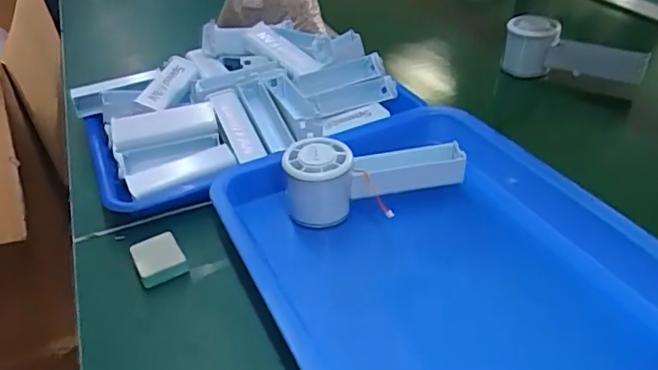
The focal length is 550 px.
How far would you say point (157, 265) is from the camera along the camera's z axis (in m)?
0.415

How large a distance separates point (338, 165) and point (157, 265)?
6.37 inches

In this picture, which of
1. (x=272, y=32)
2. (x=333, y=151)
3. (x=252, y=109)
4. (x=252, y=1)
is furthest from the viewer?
(x=252, y=1)

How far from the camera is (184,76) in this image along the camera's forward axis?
0.586m

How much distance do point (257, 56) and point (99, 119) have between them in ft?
0.620

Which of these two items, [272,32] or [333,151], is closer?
[333,151]

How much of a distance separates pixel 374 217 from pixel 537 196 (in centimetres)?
13.7

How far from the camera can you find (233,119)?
1.795 ft

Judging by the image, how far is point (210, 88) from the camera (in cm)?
56.0

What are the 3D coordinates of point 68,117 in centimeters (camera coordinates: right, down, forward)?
(-29.5, -7.7, 59.2)

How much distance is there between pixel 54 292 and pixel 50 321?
0.186 ft

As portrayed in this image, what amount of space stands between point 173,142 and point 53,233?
0.835 ft

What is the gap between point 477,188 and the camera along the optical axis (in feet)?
1.586

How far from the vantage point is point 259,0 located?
0.716m

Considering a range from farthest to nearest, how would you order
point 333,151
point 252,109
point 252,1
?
1. point 252,1
2. point 252,109
3. point 333,151

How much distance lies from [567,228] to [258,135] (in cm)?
28.8

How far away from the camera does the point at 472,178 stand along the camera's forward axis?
484mm

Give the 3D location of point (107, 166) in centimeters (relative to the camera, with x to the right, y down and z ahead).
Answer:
(-22.2, -1.8, 52.8)

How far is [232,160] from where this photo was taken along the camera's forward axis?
505mm

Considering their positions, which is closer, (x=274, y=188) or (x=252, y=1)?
(x=274, y=188)

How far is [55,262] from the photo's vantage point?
0.665 meters

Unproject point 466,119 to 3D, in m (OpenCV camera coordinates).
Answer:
(0.128, -0.061, 0.527)
